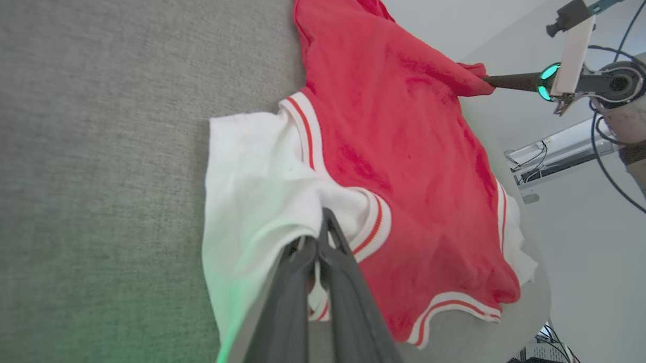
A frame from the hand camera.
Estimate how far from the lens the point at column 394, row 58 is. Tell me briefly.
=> That's 26.0 cm.
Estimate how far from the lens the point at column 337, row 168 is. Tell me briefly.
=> That's 15.9 cm.
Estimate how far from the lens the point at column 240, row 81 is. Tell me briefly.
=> That's 15.0 cm.
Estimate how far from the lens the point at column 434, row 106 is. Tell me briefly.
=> That's 29.7 cm.
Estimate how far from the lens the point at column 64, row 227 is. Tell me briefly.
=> That's 8.8 cm.
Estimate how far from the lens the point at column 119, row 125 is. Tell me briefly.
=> That's 10.6 cm.
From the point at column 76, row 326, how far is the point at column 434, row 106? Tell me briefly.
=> Roughly 32.9 cm.
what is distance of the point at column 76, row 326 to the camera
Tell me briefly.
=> About 8.4 cm from the camera.
